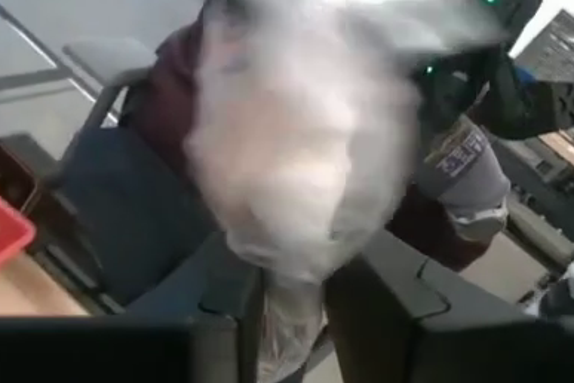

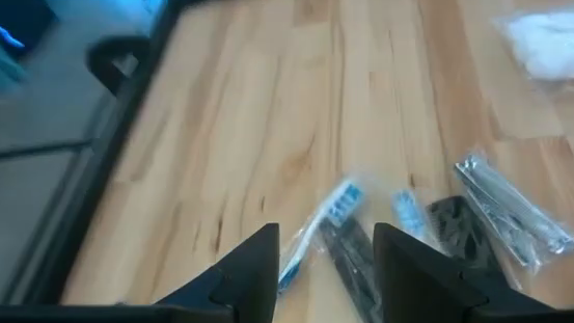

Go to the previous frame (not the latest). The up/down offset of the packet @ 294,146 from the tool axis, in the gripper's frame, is 3 cm up.
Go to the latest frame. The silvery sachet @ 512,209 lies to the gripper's right.
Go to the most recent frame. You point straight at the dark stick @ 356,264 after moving 3 cm to the right and 8 cm down.
